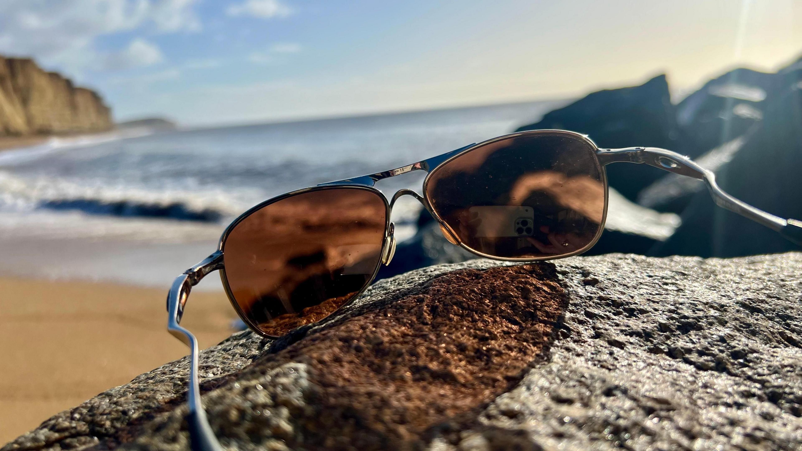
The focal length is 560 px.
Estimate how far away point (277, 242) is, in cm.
16.8
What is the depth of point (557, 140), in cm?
19.1
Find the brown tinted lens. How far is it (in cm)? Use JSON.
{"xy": [522, 196], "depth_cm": 18.8}
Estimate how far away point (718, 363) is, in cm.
13.4
